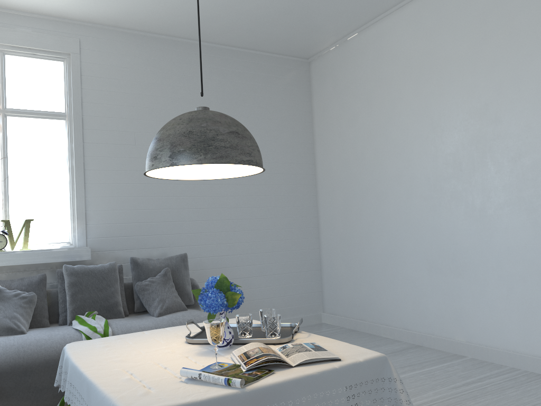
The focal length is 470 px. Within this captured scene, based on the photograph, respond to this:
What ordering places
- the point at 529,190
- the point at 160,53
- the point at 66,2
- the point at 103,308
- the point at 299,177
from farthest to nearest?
the point at 299,177 > the point at 160,53 > the point at 66,2 > the point at 103,308 > the point at 529,190

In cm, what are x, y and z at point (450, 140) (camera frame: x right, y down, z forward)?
(177, -70, 458)

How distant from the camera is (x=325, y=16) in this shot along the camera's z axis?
530 cm

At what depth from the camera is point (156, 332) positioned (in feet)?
9.28

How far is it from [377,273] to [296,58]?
316 cm

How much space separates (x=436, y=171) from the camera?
4750 mm

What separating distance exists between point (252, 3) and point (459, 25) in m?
2.08

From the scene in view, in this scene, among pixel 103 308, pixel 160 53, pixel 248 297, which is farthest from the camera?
pixel 248 297

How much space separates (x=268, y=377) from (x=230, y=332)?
535 mm

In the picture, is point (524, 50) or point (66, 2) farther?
point (66, 2)

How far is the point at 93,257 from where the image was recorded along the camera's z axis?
5.04 m

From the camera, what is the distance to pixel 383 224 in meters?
5.42

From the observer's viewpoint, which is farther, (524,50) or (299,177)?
(299,177)

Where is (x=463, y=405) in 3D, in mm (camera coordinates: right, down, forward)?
(1346, 1353, 3264)

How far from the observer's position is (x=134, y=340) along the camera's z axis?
2.60m

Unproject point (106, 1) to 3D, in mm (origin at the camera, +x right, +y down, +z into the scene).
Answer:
(-1645, -2114, 4714)

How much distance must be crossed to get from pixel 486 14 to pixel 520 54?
55cm

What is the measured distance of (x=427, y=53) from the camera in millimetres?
4812

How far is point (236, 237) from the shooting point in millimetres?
5906

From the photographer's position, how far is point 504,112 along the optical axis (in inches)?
161

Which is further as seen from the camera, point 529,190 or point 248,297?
point 248,297

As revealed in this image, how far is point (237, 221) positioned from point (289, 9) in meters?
2.54

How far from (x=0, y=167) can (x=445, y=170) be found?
4464 millimetres
